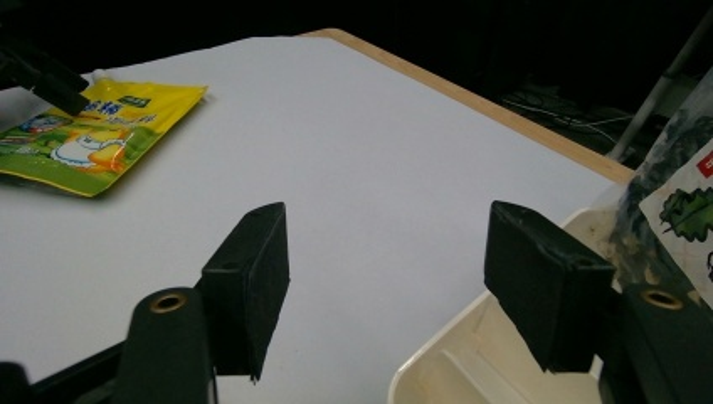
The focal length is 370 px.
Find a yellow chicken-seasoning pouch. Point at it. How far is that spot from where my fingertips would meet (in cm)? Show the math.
Where the fingertips would meet: pixel (384, 223), depth ≈ 11.2 cm
Yellow chicken-seasoning pouch: pixel (68, 152), depth ≈ 32.6 cm
Ahead = object depth - fingertip depth = 32.6 - 11.2 = 21.4 cm
Right of the fingertips ≈ -26.7 cm
Down from the fingertips ≈ -5.1 cm
Total distance = sqrt(ahead^2 + right^2 + down^2) = sqrt(21.4^2 + (-26.7)^2 + (-5.1)^2) = 34.6 cm
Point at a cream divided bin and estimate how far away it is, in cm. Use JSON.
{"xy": [498, 379], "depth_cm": 22.2}
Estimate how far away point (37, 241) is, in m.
0.280
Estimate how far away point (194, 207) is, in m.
0.316
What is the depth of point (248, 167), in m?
0.358
